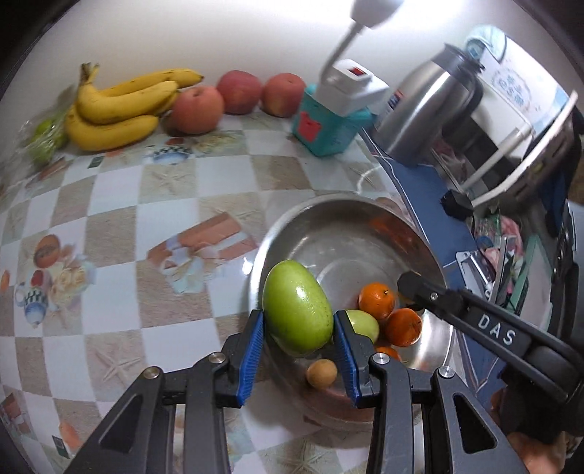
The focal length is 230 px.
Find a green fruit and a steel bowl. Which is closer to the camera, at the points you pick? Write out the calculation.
Green fruit: at (296, 308), depth ≈ 10.7 cm
Steel bowl: at (351, 242), depth ≈ 24.8 cm
Comparison: 10.7 < 24.8
Closer to the camera: green fruit
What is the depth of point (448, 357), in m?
0.187
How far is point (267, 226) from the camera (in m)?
0.223
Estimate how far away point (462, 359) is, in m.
0.232
